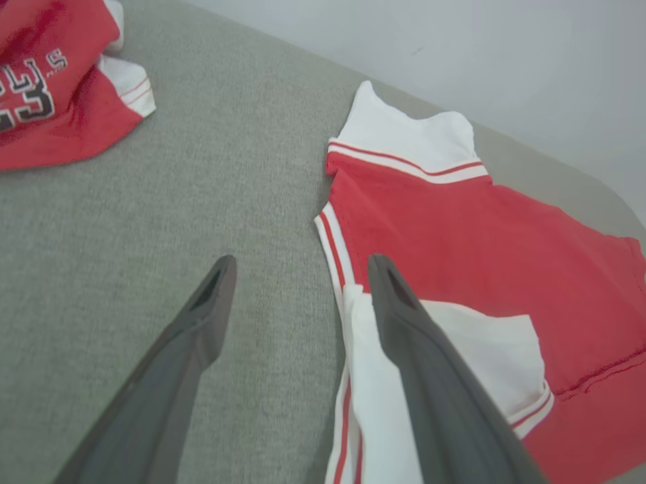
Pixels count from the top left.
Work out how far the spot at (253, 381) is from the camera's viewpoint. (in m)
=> Approximately 0.152 meters
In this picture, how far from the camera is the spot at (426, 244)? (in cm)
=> Approximately 24.4 centimeters
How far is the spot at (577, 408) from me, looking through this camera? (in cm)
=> Approximately 23.4 centimeters
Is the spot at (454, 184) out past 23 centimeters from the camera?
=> Yes
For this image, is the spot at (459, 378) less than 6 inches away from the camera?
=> Yes
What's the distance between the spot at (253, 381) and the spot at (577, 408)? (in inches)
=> Approximately 9.3 inches
